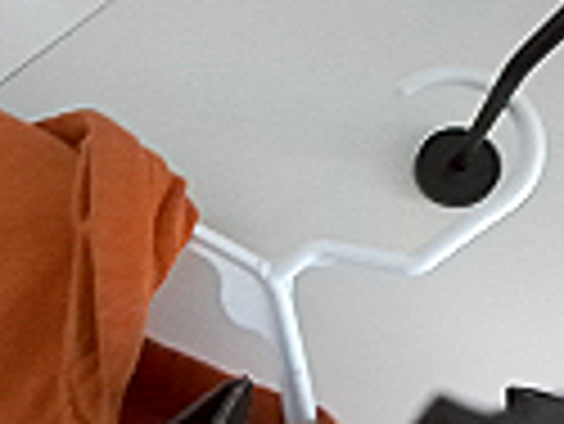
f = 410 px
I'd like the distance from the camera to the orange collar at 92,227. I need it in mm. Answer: The range from the camera to the orange collar at 92,227 is 143 millimetres.
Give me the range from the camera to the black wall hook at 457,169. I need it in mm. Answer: From where the picture was taken, the black wall hook at 457,169 is about 237 millimetres away.
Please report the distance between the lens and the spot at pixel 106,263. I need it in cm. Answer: The spot at pixel 106,263 appears at a camera distance of 14.0 centimetres.
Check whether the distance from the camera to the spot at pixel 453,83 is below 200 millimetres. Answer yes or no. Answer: no
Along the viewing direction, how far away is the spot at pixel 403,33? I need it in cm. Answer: The depth of the spot at pixel 403,33 is 27.8 centimetres.
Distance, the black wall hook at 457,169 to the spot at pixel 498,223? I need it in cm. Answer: From the black wall hook at 457,169 to the spot at pixel 498,223 it is 4.0 centimetres.
